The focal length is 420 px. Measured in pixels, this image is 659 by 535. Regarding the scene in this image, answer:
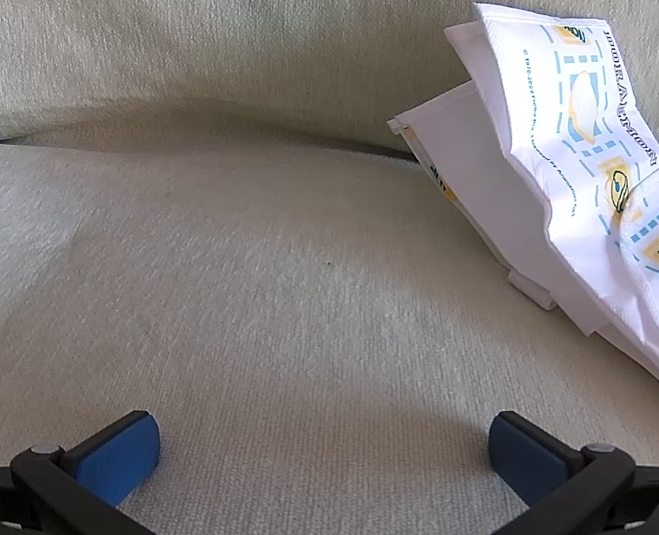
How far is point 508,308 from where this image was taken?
19.1 cm

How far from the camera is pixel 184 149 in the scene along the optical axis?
282mm

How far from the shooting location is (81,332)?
153mm

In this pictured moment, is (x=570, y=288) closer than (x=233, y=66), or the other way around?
(x=570, y=288)

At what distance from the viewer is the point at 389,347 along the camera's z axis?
0.165 m

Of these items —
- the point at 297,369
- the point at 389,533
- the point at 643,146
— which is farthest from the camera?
the point at 643,146

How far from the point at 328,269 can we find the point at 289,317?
3.5 centimetres

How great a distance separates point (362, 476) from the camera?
0.122 meters

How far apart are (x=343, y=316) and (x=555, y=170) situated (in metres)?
0.121

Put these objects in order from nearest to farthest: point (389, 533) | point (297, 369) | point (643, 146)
1. point (389, 533)
2. point (297, 369)
3. point (643, 146)

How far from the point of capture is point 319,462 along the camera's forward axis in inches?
4.91

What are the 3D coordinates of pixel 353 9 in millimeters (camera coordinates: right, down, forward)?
(16, -168, 248)

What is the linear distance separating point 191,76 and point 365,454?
26.5 cm

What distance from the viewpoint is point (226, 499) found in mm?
112

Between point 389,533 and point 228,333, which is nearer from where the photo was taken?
point 389,533

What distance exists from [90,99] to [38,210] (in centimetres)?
11.5

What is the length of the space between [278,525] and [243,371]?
0.057m

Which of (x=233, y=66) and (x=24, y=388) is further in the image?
(x=233, y=66)

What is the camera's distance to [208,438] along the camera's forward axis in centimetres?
12.7

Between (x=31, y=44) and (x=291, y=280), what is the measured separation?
28.9cm

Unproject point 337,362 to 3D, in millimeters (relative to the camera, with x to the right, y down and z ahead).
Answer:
(3, 35, 156)

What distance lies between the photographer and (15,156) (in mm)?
273

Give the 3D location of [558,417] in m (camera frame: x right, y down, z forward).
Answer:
(0.089, 0.056, 0.145)
